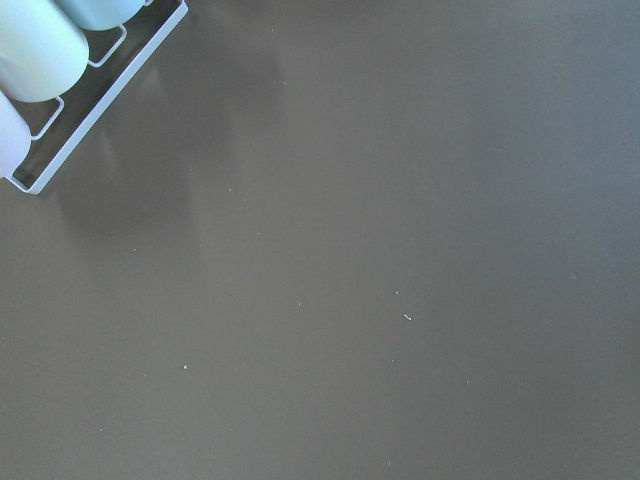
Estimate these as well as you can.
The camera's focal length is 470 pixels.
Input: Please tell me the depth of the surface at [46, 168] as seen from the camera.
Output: 16.7 inches, roughly.
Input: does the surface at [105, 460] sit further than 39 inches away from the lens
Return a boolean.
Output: False
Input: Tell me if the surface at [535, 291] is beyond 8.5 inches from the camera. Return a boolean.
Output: True
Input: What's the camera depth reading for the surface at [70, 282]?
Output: It's about 17.0 inches away.
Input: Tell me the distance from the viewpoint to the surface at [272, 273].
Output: Depth: 16.9 inches.
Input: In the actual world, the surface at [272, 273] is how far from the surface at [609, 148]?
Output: Best guess: 13.2 inches.
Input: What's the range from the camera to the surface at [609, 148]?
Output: About 17.0 inches.
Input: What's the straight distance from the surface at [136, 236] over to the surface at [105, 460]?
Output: Roughly 8.1 inches in a straight line.
